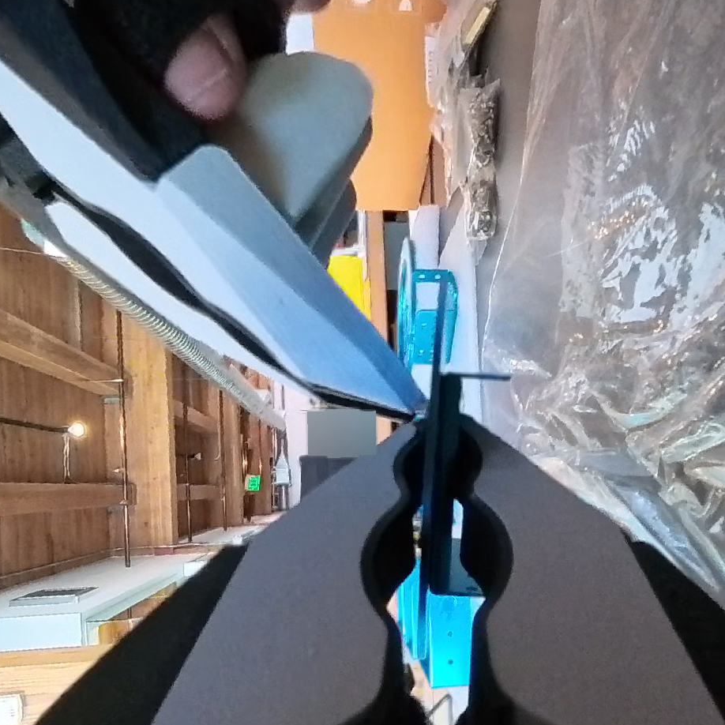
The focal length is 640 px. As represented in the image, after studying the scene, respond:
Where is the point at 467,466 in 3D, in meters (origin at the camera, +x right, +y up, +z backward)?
(0.021, -0.021, -0.119)

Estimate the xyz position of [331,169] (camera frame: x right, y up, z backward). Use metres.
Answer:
(-0.005, 0.038, -0.149)

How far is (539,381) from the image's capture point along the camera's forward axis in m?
0.244

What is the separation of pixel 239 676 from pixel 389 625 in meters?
0.019

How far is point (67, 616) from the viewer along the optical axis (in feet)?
12.629

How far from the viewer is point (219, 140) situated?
147 millimetres

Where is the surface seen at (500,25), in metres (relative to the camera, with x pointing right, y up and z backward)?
(0.067, 0.149, -0.324)

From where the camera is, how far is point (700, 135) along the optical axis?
141 mm

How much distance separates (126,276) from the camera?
18.0 centimetres

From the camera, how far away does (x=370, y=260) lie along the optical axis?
52.33 inches

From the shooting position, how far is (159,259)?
0.547 ft

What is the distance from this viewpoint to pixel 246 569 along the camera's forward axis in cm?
9.0

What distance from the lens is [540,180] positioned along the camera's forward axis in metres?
0.252
